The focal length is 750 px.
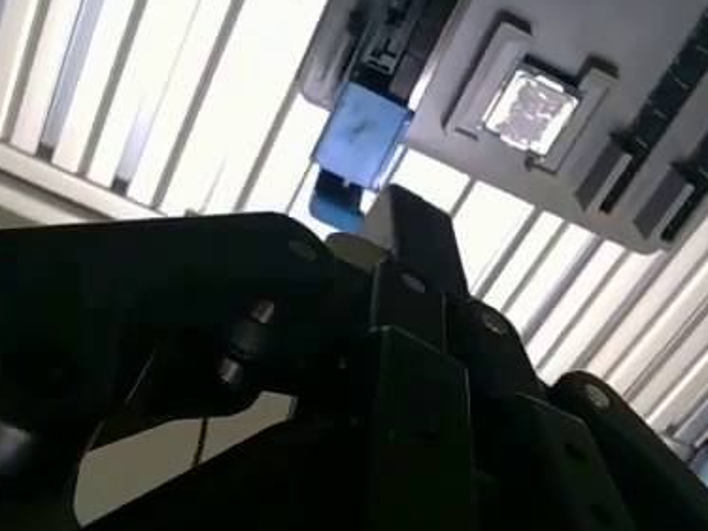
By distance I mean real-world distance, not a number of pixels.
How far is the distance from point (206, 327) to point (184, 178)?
0.299m

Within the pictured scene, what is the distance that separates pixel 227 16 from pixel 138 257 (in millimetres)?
278

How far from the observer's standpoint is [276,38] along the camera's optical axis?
13.77 inches

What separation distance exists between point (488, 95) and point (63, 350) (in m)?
0.294

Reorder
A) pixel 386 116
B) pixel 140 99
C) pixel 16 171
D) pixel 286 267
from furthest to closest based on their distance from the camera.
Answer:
pixel 16 171, pixel 140 99, pixel 386 116, pixel 286 267

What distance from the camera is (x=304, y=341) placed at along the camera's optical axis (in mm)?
109

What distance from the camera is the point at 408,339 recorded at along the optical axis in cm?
9.8

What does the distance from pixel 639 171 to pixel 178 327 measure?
0.949ft

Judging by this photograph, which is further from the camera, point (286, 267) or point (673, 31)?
point (673, 31)

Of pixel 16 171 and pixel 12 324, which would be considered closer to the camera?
pixel 12 324

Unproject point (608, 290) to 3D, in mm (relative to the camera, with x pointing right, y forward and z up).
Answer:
(141, 410, -14)

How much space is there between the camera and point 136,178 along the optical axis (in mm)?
388

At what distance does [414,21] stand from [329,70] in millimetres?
154

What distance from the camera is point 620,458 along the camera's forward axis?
0.105 meters

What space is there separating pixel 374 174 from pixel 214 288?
12.0cm

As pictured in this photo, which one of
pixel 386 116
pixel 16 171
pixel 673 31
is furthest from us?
pixel 16 171

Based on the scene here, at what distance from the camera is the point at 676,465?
0.106m

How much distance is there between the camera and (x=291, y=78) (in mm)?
359

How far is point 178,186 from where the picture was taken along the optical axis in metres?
0.390

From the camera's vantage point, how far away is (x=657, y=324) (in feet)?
1.378

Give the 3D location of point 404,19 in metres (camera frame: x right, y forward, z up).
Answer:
(0.013, 0.196, 0.065)

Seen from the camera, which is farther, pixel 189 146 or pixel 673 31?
pixel 189 146

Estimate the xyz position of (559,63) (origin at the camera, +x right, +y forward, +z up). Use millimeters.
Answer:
(95, 341, 93)
